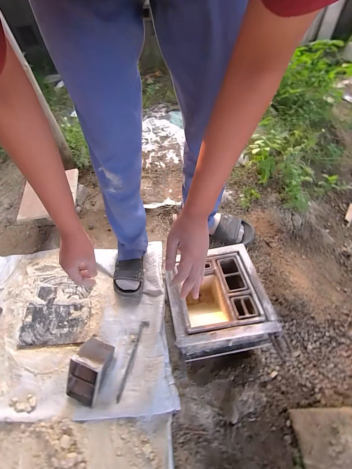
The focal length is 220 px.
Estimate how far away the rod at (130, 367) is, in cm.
68.4
